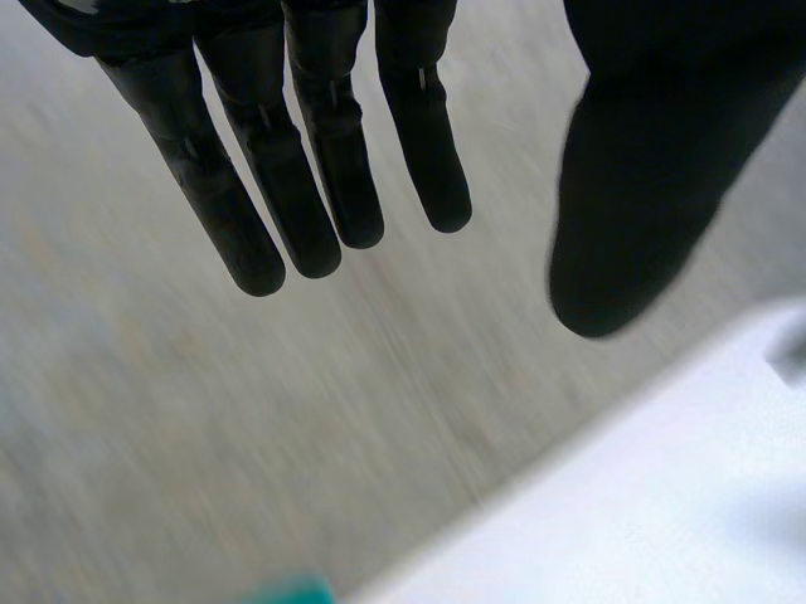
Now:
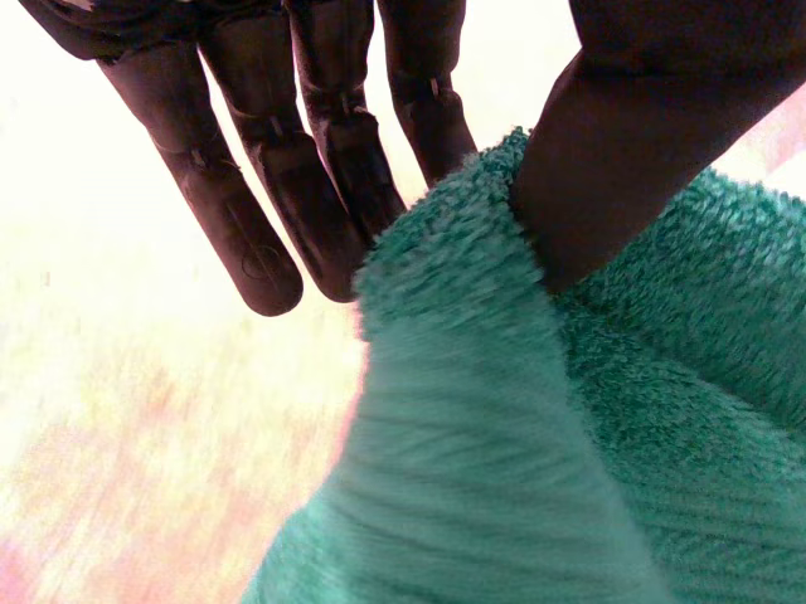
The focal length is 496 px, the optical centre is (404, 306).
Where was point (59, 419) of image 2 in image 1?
[89, 334]
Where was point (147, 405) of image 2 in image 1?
[161, 343]
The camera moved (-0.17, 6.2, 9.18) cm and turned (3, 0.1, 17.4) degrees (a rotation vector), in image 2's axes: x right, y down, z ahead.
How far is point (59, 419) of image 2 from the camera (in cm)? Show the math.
Same point in image 1: (89, 334)
Lens distortion: small
Corrected for the turn = (89, 334) rotated by (-3, -0.1, -17.4) degrees = (112, 454)
Disparity in x = 112 - 59 = 53 px
Pixels from centre = 112 - 404 = -292 px
Depth = (focal length * move right - pixels from centre * move ahead) / disparity = (496 * (-0.17) - (-292) * 9.18) / 53 = (-84.32 - (-2680.56)) / 53 = 2596.24 / 53 = 49.0 cm
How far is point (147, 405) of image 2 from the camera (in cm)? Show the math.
Same point in image 1: (161, 343)
Lens distortion: small
Corrected for the turn = (161, 343) rotated by (-3, -0.1, -17.4) degrees = (184, 441)
Disparity in x = 184 - 147 = 37 px
Pixels from centre = 184 - 404 = -220 px
Depth = (focal length * move right - pixels from centre * move ahead) / disparity = (496 * (-0.17) - (-220) * 9.18) / 37 = (-84.32 - (-2019.6)) / 37 = 1935.28 / 37 = 52.3 cm
